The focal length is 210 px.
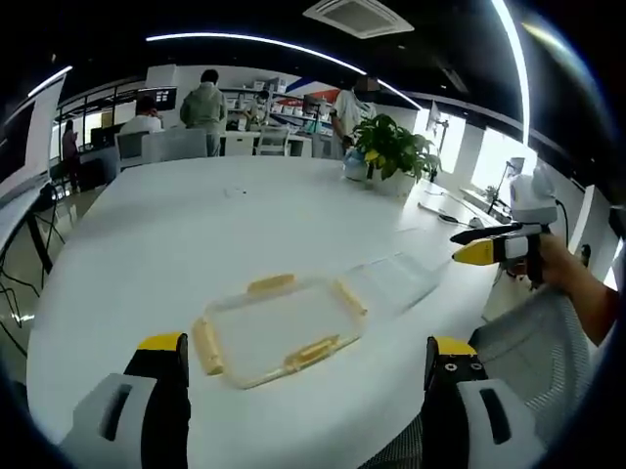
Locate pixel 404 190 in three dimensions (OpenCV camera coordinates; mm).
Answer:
(379, -209, 759)

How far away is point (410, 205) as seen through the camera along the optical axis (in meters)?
0.766

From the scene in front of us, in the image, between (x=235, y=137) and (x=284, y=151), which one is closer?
(x=235, y=137)

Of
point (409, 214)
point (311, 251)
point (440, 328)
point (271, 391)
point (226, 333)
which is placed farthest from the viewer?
point (409, 214)

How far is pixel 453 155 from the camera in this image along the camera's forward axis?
385.7cm

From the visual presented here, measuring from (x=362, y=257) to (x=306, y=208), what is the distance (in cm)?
21.4

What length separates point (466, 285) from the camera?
351 mm

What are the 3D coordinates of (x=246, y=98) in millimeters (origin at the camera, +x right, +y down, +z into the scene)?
(-1578, -3555, 4046)

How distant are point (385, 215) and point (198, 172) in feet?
2.267

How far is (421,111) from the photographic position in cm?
431.1

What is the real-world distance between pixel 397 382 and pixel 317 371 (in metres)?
0.092

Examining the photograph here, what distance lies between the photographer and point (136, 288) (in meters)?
0.206

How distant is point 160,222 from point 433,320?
0.538 metres

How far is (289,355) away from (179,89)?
196.43 inches

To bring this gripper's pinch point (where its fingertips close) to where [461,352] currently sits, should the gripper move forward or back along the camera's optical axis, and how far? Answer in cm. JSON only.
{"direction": "back", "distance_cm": 5.3}

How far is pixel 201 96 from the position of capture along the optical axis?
6.280ft

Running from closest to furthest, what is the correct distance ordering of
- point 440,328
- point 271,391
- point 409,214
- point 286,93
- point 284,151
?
1. point 271,391
2. point 440,328
3. point 409,214
4. point 284,151
5. point 286,93

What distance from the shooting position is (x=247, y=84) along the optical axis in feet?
12.846

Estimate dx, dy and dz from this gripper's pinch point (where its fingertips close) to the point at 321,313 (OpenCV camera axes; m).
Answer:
(0.016, 0.040, 0.126)

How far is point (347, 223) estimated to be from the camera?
49.4 cm

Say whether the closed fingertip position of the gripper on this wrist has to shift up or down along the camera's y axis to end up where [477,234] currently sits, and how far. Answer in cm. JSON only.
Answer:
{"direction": "up", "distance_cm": 6.2}

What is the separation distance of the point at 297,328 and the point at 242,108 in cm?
507.2

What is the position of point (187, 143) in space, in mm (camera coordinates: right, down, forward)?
(-863, -690, 1140)

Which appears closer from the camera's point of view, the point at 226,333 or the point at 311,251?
the point at 226,333

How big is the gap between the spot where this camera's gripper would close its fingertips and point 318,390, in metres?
0.101

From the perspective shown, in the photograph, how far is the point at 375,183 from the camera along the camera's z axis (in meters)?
0.859

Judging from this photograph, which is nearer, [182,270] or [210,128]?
[182,270]
